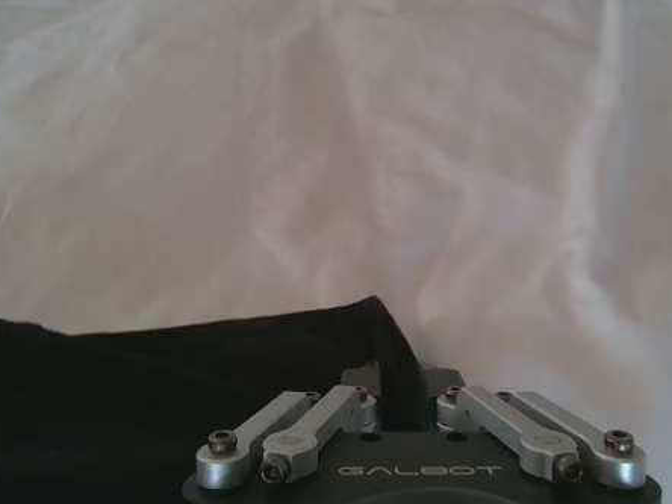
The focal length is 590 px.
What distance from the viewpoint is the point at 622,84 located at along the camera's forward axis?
0.382 m

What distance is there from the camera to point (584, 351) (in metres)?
0.243

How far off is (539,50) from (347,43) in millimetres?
144

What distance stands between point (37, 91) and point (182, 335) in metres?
0.270

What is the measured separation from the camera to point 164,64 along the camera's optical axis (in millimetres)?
459

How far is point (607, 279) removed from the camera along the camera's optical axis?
10.60 inches

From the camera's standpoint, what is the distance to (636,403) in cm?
22.2

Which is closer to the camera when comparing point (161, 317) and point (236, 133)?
point (161, 317)

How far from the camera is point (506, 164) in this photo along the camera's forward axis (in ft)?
1.134

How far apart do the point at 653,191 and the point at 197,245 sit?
24.8 cm

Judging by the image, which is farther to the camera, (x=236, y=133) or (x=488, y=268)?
(x=236, y=133)

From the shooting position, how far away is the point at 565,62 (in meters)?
0.407

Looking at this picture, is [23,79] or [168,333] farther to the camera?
[23,79]

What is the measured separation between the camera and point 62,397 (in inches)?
10.51

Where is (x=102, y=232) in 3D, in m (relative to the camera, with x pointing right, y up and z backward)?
(-0.129, 0.011, -0.334)

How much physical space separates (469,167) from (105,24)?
0.359m

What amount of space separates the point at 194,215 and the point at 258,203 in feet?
0.119

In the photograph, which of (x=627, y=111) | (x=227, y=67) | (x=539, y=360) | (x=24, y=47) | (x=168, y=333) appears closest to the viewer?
(x=539, y=360)

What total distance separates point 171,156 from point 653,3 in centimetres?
38.8

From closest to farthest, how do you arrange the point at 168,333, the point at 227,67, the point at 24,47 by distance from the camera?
the point at 168,333 < the point at 227,67 < the point at 24,47

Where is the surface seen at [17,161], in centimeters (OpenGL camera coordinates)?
(-20.1, 5.8, -38.4)

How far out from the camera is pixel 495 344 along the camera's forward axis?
25.6 centimetres

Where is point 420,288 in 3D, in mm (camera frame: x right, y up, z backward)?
(41, -18, -289)
